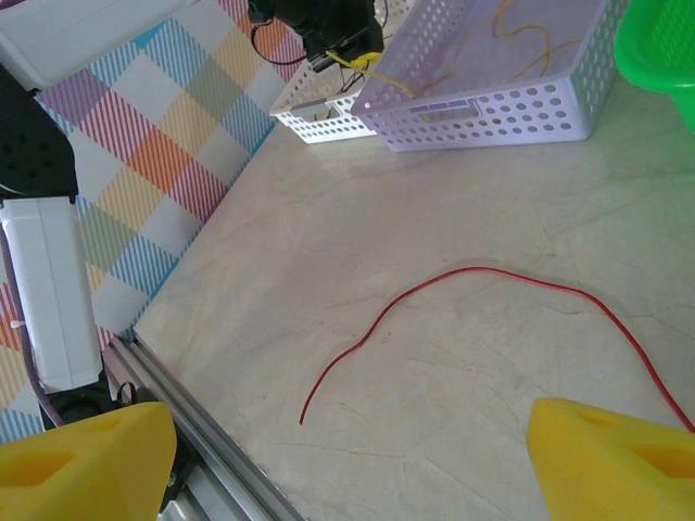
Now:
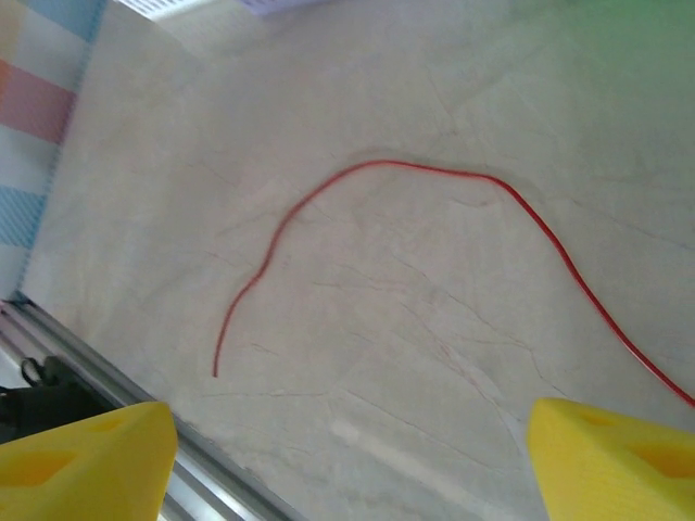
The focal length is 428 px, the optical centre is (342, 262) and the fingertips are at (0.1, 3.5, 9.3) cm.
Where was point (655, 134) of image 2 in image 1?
out of view
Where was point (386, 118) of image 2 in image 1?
[494, 237]
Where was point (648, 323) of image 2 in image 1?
out of view
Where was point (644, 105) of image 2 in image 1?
out of view
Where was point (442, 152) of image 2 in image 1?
[541, 268]
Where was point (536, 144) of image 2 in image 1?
[626, 272]
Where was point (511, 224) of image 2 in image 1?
[598, 332]
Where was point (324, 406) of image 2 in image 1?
[399, 469]
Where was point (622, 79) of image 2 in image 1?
out of view
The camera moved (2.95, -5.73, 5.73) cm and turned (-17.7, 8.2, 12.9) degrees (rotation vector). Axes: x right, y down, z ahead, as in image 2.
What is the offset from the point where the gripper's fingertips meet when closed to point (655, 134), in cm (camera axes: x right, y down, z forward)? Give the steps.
Match in image 1: out of view, so can't triangulate
Depth by eye ≈ 21.4 cm
Right of the camera ≈ 15.9 cm
Down from the camera ≈ -6.5 cm
From the fingertips = (right, down, depth) − fingertips = (15.9, -6.5, 21.4) − (0.1, 3.5, 9.3) = (15.8, -10.0, 12.1) cm
Between the fingers? no
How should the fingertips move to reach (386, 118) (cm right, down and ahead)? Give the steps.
Match in image 1: (494, 237)
Lens distortion: small
With the camera's turn undone = (494, 237) rotated by (17.7, -8.2, -12.9) degrees = (412, 73)
Parallax in y = 73 − 118 = -45 px
Pixels from centre = 73 − 262 = -189 px
Depth = (focal length × move down − pixels from centre × move ahead) / parallax = (428 × (-5.73) − (-189) × 5.73) / (-45) = (-2452.44 − (-1082.97)) / (-45) = -1369.47 / (-45) = 30.4 cm
Right of the camera = (x − centre x) × depth / focal length = (386 − 342) × 30.4 / 428 = 3.1 cm
Down from the camera = (y − centre y) × depth / focal length = (118 − 262) × 30.4 / 428 = -10.2 cm
From the fingertips = (right, down, depth) − fingertips = (3.1, -10.2, 30.4) − (0.1, 3.5, 9.3) = (3.0, -13.7, 21.1) cm
Between the fingers? no
